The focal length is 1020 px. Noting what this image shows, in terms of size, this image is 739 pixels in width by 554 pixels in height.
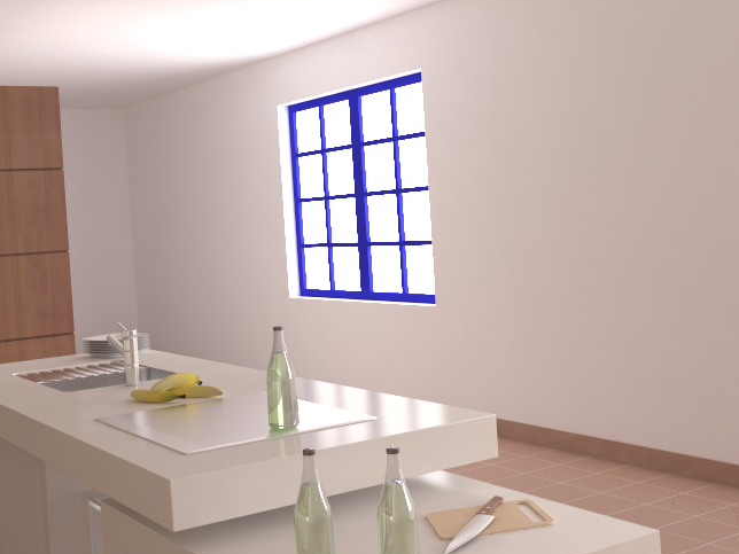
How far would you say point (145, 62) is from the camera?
23.8 feet

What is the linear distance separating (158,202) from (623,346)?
5.49 m

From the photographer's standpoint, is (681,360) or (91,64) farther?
(91,64)

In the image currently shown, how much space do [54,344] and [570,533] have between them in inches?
134

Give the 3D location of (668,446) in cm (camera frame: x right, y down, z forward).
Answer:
(138, 78, 487)

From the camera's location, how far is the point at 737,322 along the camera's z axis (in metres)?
4.51

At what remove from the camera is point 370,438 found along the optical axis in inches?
86.5

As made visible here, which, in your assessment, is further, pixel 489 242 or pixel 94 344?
pixel 489 242

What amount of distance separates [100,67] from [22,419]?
507cm

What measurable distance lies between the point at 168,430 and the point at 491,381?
12.0 ft

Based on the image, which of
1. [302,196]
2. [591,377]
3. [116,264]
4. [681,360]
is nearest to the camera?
[681,360]

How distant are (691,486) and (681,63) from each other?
1.87 m

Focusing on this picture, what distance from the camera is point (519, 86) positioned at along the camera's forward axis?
5.44 metres

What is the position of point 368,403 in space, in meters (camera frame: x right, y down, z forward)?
(0.00, 0.32, 2.61)

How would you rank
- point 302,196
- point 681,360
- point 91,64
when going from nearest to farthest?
point 681,360, point 91,64, point 302,196

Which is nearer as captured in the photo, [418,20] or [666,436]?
[666,436]

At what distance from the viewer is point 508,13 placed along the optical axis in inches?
215

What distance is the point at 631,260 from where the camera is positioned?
4.94m

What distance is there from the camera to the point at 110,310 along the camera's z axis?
9875mm

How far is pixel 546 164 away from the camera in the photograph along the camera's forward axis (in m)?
5.33

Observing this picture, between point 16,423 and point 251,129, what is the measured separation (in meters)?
5.30

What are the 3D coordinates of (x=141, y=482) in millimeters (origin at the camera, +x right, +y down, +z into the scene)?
(-459, 413, 2040)

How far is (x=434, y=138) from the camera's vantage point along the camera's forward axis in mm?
6049
